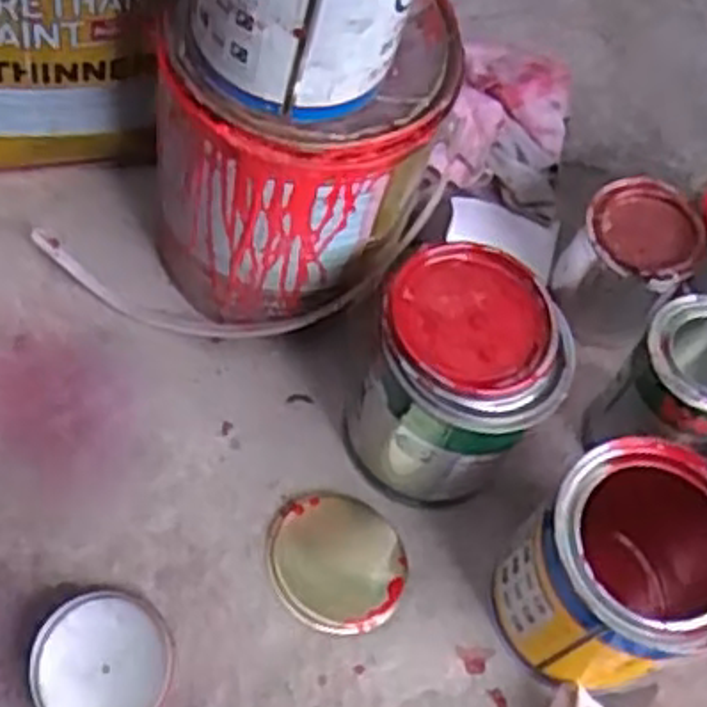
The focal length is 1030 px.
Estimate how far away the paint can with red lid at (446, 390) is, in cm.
60.3
